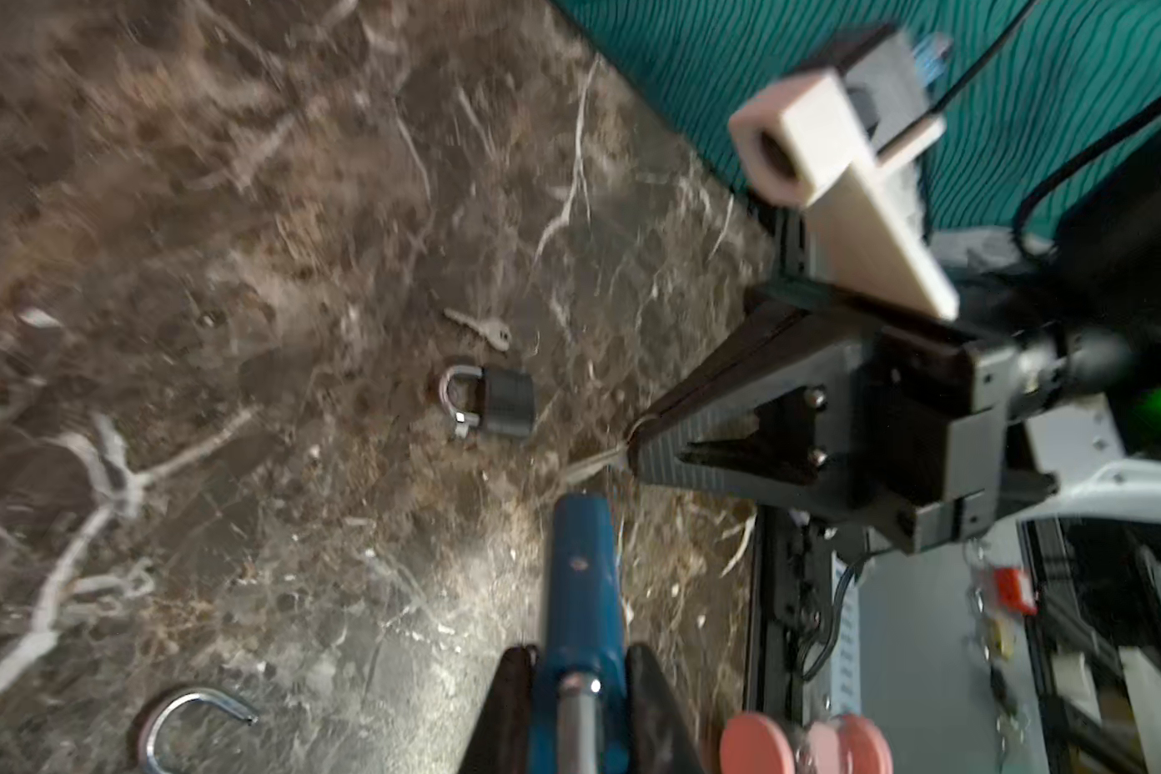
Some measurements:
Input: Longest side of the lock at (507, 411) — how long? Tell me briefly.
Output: Somewhere around 4.7 cm.
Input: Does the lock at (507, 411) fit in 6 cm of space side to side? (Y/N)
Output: Y.
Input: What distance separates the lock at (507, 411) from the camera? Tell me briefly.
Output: 27.9 cm from the camera.
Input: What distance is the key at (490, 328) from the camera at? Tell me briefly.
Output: About 30.3 cm.
